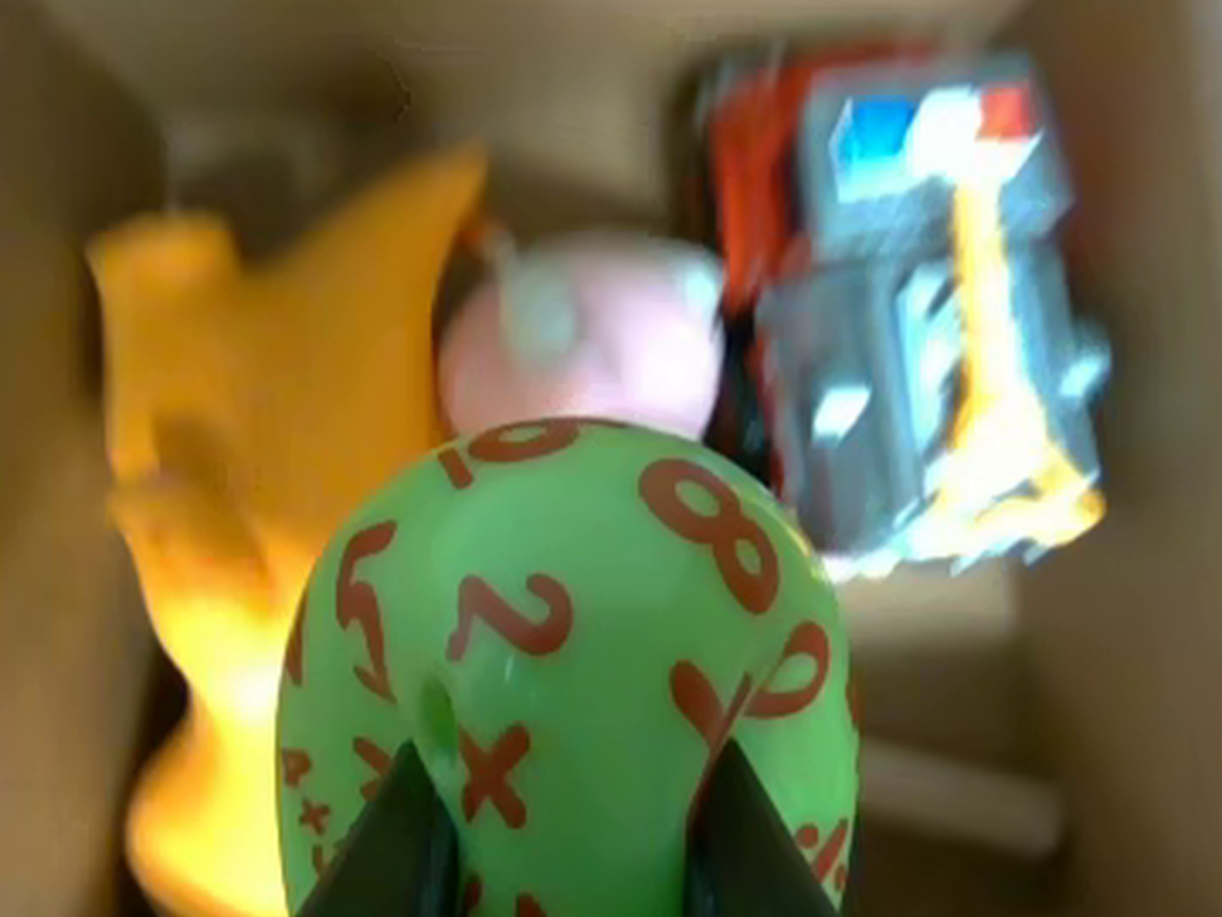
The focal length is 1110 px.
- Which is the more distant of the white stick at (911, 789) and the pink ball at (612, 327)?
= white stick
